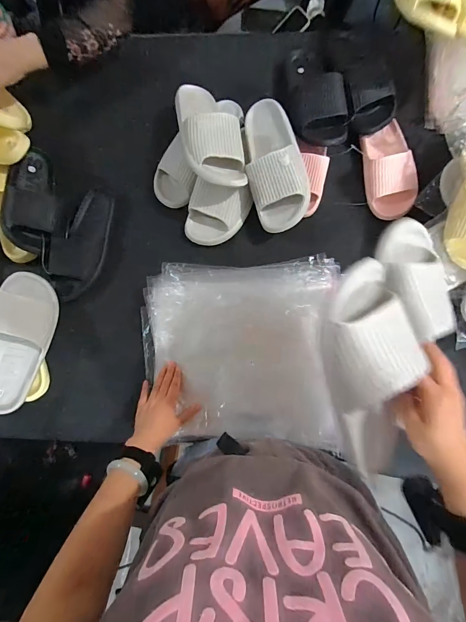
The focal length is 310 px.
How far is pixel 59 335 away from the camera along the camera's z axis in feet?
2.180

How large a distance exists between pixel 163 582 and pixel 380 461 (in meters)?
0.305

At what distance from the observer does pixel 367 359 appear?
12.42 inches

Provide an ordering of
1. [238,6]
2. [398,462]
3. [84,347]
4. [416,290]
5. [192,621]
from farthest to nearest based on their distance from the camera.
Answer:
[238,6]
[84,347]
[398,462]
[416,290]
[192,621]

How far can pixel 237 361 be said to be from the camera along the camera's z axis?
2.075 feet

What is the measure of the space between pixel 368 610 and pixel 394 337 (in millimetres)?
228

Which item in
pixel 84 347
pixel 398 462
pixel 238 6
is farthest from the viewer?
pixel 238 6

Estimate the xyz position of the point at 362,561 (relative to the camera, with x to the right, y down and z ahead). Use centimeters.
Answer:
(10.2, 19.6, 24.3)

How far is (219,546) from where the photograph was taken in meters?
0.251

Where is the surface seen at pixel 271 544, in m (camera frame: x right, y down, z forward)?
(0.033, 0.197, 0.262)

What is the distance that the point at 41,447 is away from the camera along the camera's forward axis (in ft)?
3.309

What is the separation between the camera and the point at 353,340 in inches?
12.47

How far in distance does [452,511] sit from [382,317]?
219 mm

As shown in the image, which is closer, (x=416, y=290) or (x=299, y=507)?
(x=299, y=507)

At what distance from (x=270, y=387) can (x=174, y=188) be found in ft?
1.598

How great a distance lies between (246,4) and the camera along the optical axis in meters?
1.122

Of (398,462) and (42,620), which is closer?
(42,620)

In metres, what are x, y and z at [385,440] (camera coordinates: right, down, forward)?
(0.199, 0.169, 0.407)

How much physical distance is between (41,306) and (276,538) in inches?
23.53

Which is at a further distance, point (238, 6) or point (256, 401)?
point (238, 6)

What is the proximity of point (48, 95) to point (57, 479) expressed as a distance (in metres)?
1.085

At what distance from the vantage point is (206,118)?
0.583 m

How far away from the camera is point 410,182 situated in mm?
632
